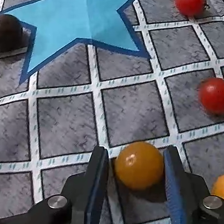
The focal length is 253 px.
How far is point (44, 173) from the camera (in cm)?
12.3
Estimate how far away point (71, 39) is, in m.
0.17
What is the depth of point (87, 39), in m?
0.17
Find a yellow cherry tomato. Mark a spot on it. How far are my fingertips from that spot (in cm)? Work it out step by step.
Where the fingertips would meet: pixel (134, 155), depth ≈ 13.1 cm
Yellow cherry tomato: pixel (139, 165), depth ≈ 10.9 cm
Ahead = object depth − fingertip depth = 10.9 − 13.1 = -2.2 cm
Right of the fingertips ≈ 0.2 cm
Down from the fingertips ≈ -0.1 cm
Distance = √(ahead² + right² + down²) = √((-2.2)² + 0.2² + (-0.1)²) = 2.2 cm
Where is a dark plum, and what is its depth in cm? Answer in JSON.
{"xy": [6, 32], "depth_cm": 15.7}
